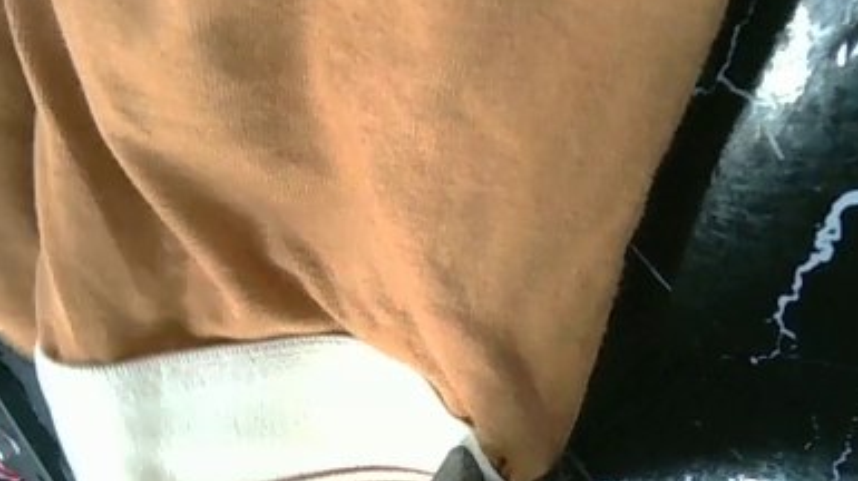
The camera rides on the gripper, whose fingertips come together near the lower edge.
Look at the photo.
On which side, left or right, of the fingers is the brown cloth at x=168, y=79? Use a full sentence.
Relative to my fingers, the brown cloth at x=168, y=79 is on my left.

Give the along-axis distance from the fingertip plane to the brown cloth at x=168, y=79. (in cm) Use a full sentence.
Looking down the gripper's axis, the fingertips are behind the brown cloth at x=168, y=79 by 1.1 centimeters.

